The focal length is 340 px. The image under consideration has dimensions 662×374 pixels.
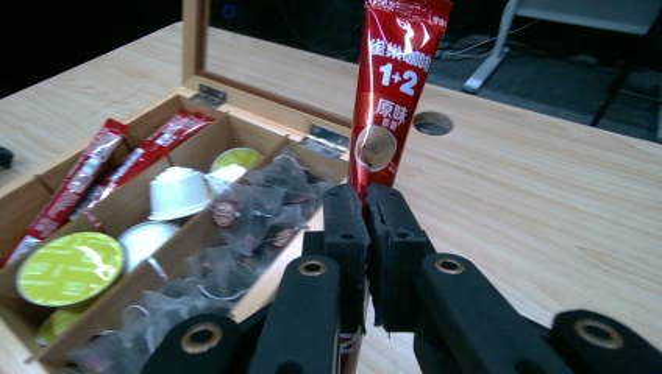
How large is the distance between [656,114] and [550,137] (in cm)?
160.2

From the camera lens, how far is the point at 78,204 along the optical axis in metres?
0.270

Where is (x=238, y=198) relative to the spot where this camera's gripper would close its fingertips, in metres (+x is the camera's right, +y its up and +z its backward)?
(-0.071, -0.001, -0.117)

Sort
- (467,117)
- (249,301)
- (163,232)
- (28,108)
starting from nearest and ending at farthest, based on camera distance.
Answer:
(249,301), (163,232), (467,117), (28,108)

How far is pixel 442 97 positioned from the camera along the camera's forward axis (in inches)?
17.74

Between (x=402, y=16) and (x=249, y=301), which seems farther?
(x=249, y=301)

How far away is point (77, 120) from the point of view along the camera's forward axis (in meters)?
0.441

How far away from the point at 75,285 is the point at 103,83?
0.419 metres

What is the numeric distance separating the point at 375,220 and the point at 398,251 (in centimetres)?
1.4

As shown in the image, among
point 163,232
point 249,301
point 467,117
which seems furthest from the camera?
point 467,117

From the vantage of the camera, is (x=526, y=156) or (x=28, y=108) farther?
(x=28, y=108)

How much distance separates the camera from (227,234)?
0.731ft

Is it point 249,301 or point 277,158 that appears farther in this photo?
point 277,158

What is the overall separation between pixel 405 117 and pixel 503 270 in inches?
9.11

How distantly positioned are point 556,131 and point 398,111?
386 mm

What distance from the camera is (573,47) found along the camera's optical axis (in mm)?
1812

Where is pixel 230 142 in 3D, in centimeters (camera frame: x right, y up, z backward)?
(-9.6, 4.2, -32.4)

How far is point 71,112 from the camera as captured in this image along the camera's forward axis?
453 millimetres

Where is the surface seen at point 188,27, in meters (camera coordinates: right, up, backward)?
(-0.136, 0.153, -0.322)

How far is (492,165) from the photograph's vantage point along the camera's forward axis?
358 mm

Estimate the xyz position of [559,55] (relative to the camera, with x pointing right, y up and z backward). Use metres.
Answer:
(1.238, 0.712, -1.818)

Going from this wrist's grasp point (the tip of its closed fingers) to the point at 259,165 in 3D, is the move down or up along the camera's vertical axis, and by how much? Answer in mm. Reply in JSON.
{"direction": "up", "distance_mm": 23}

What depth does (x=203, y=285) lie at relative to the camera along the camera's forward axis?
0.691ft

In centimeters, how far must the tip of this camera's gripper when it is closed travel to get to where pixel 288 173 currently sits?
15.3

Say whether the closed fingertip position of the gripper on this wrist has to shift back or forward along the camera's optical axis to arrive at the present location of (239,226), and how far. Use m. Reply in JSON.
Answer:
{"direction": "forward", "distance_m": 0.110}

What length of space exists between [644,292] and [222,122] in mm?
370

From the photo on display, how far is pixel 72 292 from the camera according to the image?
198 mm
